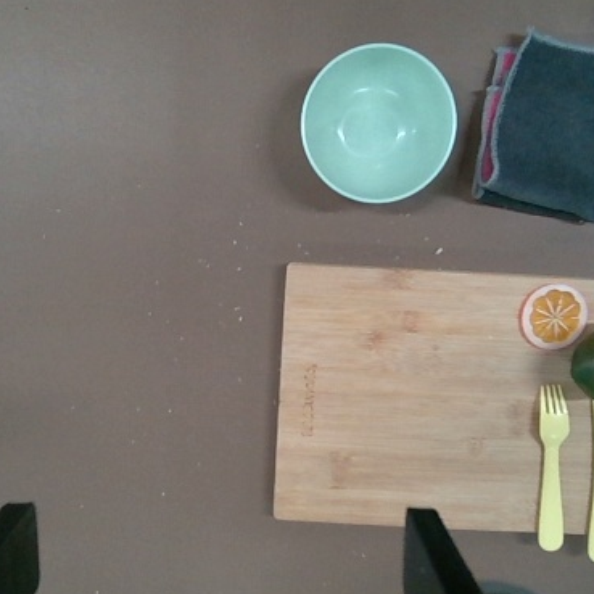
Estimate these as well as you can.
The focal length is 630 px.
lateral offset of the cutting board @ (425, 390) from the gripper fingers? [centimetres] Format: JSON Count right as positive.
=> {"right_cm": 15.4}
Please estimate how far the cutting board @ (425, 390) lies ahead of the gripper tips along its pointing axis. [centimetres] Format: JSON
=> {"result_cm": 38.0}
